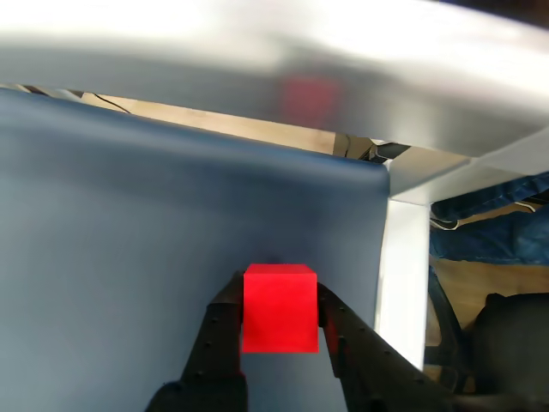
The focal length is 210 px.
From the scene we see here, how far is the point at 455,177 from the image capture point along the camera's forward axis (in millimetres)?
101

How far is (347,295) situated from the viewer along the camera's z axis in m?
0.143

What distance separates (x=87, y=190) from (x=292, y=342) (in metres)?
0.163

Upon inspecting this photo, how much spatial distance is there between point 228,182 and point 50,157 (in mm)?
128

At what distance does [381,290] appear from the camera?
141 millimetres

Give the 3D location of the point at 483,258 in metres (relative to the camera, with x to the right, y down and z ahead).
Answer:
(0.537, 0.132, 0.523)

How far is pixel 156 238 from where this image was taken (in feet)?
0.476

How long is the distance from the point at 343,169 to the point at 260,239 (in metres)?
0.076

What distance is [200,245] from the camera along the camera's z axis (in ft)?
0.475

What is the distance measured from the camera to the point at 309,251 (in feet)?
0.473

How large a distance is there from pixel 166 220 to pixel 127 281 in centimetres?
4.9

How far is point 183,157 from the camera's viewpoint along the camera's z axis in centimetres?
14.7

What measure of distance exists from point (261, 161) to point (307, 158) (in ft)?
0.107

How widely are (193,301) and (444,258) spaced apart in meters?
0.755

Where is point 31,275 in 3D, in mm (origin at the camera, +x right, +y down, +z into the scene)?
(-167, 49, 146)

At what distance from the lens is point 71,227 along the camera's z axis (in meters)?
0.146

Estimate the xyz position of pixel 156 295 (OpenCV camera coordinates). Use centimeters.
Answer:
(-7.6, 6.1, 14.4)

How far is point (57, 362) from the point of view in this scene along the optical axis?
14.3cm
